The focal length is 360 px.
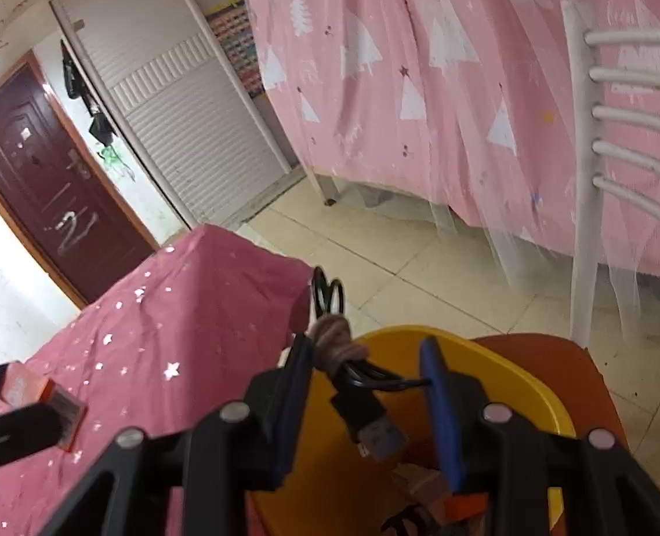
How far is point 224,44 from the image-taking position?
1840 millimetres

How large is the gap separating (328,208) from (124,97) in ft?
4.552

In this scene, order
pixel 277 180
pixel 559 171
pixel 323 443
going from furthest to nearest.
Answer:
pixel 277 180
pixel 559 171
pixel 323 443

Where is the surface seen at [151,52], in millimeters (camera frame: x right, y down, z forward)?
(-1078, -1231, 1609)

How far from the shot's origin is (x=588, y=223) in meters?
0.302

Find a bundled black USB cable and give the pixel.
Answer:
(359, 389)

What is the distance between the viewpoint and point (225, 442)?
6.9 centimetres

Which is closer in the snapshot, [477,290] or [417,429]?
[417,429]

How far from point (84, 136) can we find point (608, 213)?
292.4cm

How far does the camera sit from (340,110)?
1.244 meters

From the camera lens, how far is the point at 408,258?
4.425 feet

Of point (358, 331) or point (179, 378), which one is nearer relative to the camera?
point (179, 378)

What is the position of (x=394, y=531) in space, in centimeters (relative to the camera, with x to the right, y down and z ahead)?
(6.2, 28.9, 30.7)

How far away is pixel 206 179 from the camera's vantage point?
6.864 ft

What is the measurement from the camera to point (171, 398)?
0.658 ft

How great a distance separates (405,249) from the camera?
4.565ft

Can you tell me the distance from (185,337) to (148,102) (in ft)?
6.676

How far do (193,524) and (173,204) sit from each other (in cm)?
223.7
